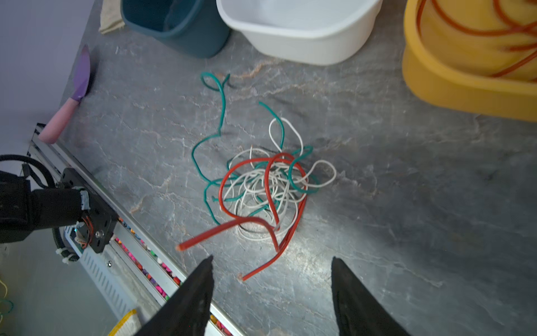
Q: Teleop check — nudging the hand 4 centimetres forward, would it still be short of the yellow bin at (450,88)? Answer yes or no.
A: yes
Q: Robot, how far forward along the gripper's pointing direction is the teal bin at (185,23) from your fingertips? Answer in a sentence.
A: Measured along the approach axis, the fingertips are short of the teal bin at (185,23) by 18.6 centimetres.
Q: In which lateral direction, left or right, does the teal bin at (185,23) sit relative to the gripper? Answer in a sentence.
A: To center on the teal bin at (185,23), the arm must translate left.
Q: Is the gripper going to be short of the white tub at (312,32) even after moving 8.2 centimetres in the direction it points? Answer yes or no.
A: yes
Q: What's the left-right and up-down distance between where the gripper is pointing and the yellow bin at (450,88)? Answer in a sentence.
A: The sideways and vertical offset from the gripper's axis to the yellow bin at (450,88) is 11.6 centimetres to the right and 7.2 centimetres up.
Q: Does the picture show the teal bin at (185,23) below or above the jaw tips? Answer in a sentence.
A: The teal bin at (185,23) appears above the jaw tips in the picture.
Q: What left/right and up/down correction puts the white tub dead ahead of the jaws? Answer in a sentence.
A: Aiming the tool tip at the white tub without moving forward requires 3.4 centimetres to the right and 10.5 centimetres up.
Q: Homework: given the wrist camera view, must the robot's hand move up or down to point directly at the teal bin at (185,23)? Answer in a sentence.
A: In this camera frame, the fingers aim at the teal bin at (185,23) once they move up.
